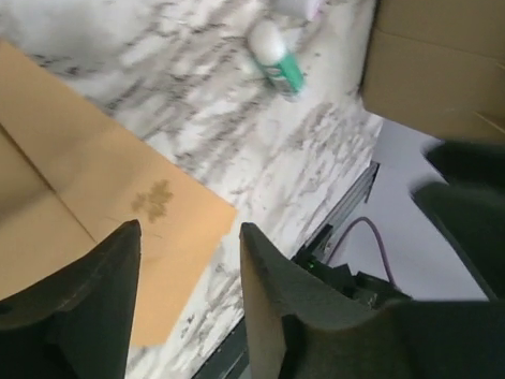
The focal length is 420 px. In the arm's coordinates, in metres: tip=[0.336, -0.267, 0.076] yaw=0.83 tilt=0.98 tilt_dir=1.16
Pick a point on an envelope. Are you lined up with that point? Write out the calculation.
Envelope: at (29, 175)
Spot straight below the gripper: (87, 182)
Gap right in the image ≈ -0.024 m
Gap up in the image ≈ 0.016 m
Image right, in the arm's axes = (cos(yaw), sin(yaw)) = (cos(0.83), sin(0.83)) = (0.675, 0.738)
Image up, in the arm's axes = (-sin(yaw), cos(yaw)) = (-0.738, 0.675)
Move = gap right × image right + gap up × image up = -0.024 × (0.675, 0.738) + 0.016 × (-0.738, 0.675) = (-0.028, -0.007) m
Goal = tip + move = (0.336, -0.267) + (-0.028, -0.007) = (0.308, -0.274) m
Length of the move = √((-0.028)² + (-0.007)²) = 0.029 m
Lined up (within 0.02 m)? 0.029 ≥ 0.02, so no
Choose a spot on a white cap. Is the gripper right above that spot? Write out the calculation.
White cap: at (298, 0)
Spot straight below the gripper: (87, 182)
Gap right in the image ≈ 0.151 m
Gap up in the image ≈ 0.048 m
Image right, in the arm's axes = (cos(yaw), sin(yaw)) = (cos(0.83), sin(0.83)) = (0.675, 0.738)
Image up, in the arm's axes = (-sin(yaw), cos(yaw)) = (-0.738, 0.675)
Move = gap right × image right + gap up × image up = 0.151 × (0.675, 0.738) + 0.048 × (-0.738, 0.675) = (0.067, 0.144) m
Goal = tip + move = (0.336, -0.267) + (0.067, 0.144) = (0.403, -0.123) m
Length of the move = √(0.067² + 0.144²) = 0.159 m
Lined up (within 0.02 m)? 0.159 ≥ 0.02, so no
